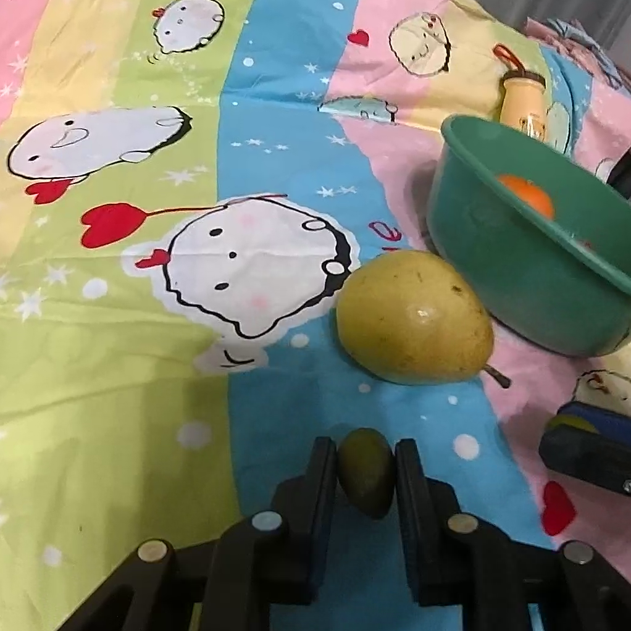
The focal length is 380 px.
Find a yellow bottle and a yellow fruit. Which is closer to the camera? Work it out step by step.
Yellow bottle: at (524, 111), depth ≈ 39.8 cm
Yellow fruit: at (411, 320), depth ≈ 13.3 cm
Depths: 13.3 < 39.8
Closer to the camera: yellow fruit
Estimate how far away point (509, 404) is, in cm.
18.1
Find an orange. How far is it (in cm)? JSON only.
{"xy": [534, 194], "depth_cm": 24.8}
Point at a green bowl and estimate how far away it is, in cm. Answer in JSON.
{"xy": [576, 297], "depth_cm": 16.8}
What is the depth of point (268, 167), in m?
0.24
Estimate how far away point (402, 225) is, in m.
0.24
